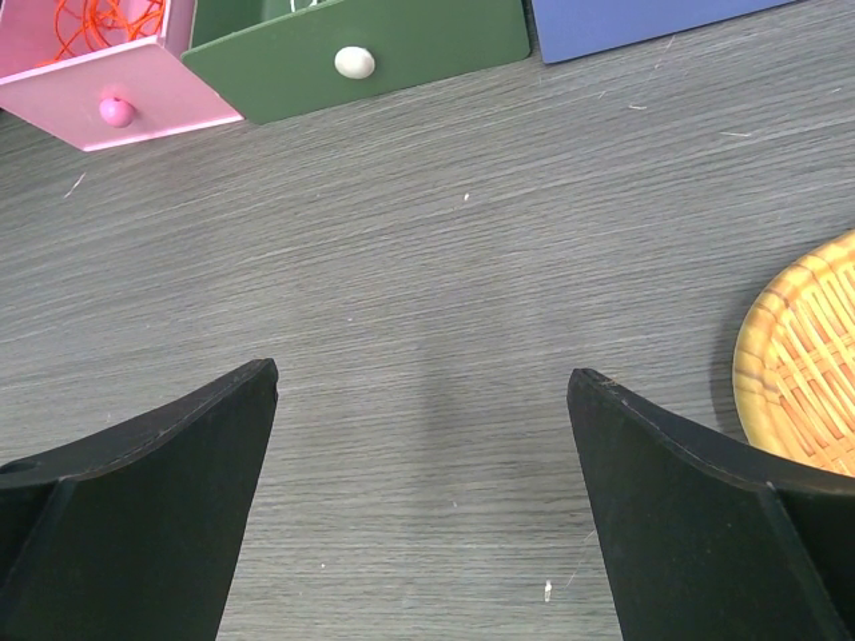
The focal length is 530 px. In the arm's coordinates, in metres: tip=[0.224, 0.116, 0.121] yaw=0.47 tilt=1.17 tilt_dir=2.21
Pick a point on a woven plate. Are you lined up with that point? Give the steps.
Woven plate: pixel (794, 363)
Going straight down, the gripper lands at: (506, 415)
Error right in the image: about 0.114 m
Error up in the image: about 0.015 m
Image right, in the arm's axes = (cos(yaw), sin(yaw)) = (cos(0.47), sin(0.47)) = (0.892, 0.453)
Image up, in the arm's axes = (-sin(yaw), cos(yaw)) = (-0.453, 0.892)
Move = error right * image right + error up * image up = 0.114 * (0.892, 0.453) + 0.015 * (-0.453, 0.892) = (0.095, 0.065) m
New position = tip + move = (0.224, 0.116) + (0.095, 0.065) = (0.319, 0.181) m
Distance to move = sqrt(0.095^2 + 0.065^2) = 0.115 m
Lined up (within 0.02 m)? 0.115 >= 0.02, so no
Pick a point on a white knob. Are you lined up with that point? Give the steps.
White knob: pixel (354, 60)
Going straight down, the gripper lands at: (506, 415)
Error right in the image: about -0.065 m
Error up in the image: about 0.182 m
Image right, in the arm's axes = (cos(yaw), sin(yaw)) = (cos(0.47), sin(0.47)) = (0.892, 0.453)
Image up, in the arm's axes = (-sin(yaw), cos(yaw)) = (-0.453, 0.892)
Move = error right * image right + error up * image up = -0.065 * (0.892, 0.453) + 0.182 * (-0.453, 0.892) = (-0.140, 0.133) m
New position = tip + move = (0.224, 0.116) + (-0.140, 0.133) = (0.084, 0.249) m
Distance to move = sqrt((-0.140)^2 + 0.133^2) = 0.193 m
Lined up (within 0.02 m)? 0.193 >= 0.02, so no
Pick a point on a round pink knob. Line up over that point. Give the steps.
Round pink knob: pixel (116, 112)
Going straight down, the gripper lands at: (506, 415)
Error right in the image: about -0.234 m
Error up in the image: about 0.189 m
Image right, in the arm's axes = (cos(yaw), sin(yaw)) = (cos(0.47), sin(0.47)) = (0.892, 0.453)
Image up, in the arm's axes = (-sin(yaw), cos(yaw)) = (-0.453, 0.892)
Move = error right * image right + error up * image up = -0.234 * (0.892, 0.453) + 0.189 * (-0.453, 0.892) = (-0.294, 0.063) m
New position = tip + move = (0.224, 0.116) + (-0.294, 0.063) = (-0.070, 0.179) m
Distance to move = sqrt((-0.294)^2 + 0.063^2) = 0.301 m
Lined up before the move (within 0.02 m)? 0.301 >= 0.02, so no
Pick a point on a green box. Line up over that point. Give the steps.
Green box: pixel (265, 52)
Going straight down, the gripper lands at: (506, 415)
Error right in the image: about -0.111 m
Error up in the image: about 0.188 m
Image right, in the arm's axes = (cos(yaw), sin(yaw)) = (cos(0.47), sin(0.47)) = (0.892, 0.453)
Image up, in the arm's axes = (-sin(yaw), cos(yaw)) = (-0.453, 0.892)
Move = error right * image right + error up * image up = -0.111 * (0.892, 0.453) + 0.188 * (-0.453, 0.892) = (-0.184, 0.117) m
New position = tip + move = (0.224, 0.116) + (-0.184, 0.117) = (0.040, 0.233) m
Distance to move = sqrt((-0.184)^2 + 0.117^2) = 0.218 m
Lined up before the move (within 0.02 m)? 0.218 >= 0.02, so no
